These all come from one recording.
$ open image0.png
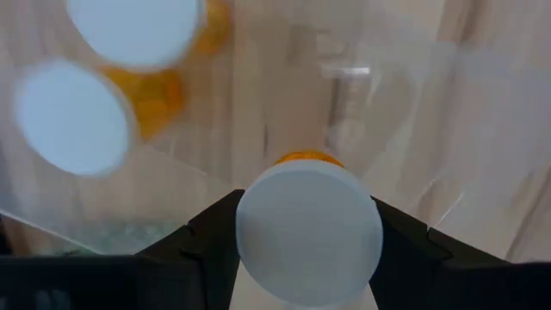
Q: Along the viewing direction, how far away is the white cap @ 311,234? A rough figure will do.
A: 3 inches
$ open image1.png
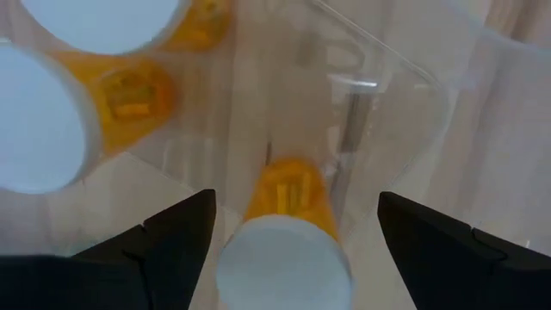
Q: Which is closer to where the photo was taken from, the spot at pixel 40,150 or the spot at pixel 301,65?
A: The spot at pixel 40,150
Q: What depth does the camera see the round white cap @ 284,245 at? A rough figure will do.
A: 3 inches
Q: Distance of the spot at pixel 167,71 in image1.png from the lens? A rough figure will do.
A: 6 inches
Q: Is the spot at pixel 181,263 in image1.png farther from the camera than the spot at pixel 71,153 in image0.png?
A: No
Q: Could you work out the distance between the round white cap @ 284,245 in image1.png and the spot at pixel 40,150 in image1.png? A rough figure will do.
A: 3 inches
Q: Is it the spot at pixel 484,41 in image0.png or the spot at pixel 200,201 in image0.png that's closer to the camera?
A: The spot at pixel 484,41 in image0.png
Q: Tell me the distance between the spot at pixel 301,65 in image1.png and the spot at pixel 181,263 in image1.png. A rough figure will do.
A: 4 inches
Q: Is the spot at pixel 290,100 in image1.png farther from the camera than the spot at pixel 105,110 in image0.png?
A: Yes
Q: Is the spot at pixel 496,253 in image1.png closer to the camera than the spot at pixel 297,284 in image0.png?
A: Yes
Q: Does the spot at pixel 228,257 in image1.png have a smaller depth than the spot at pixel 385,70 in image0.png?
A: Yes
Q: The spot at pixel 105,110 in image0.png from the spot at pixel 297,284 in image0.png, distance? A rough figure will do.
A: 4 inches
